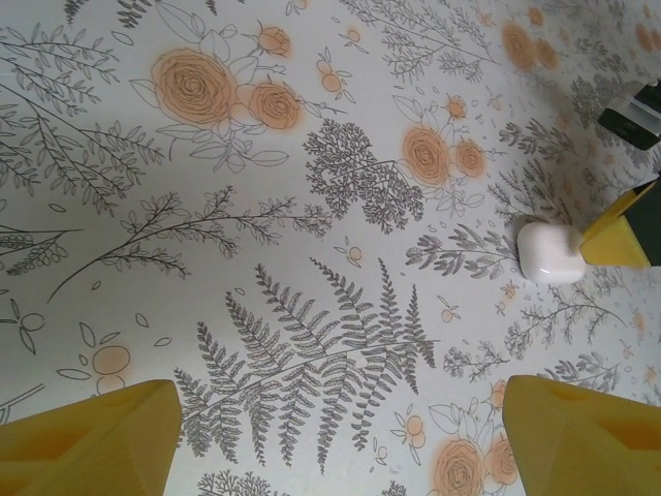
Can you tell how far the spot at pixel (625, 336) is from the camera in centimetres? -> Around 34.5cm.
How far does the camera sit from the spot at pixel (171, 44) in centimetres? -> 19.3cm from the camera.
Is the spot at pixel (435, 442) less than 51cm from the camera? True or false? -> true
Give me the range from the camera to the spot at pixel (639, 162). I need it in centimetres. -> I'd estimate 42.5cm.
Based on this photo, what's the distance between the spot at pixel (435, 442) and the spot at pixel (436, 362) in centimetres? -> 4.4cm
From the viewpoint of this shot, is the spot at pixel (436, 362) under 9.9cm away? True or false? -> false
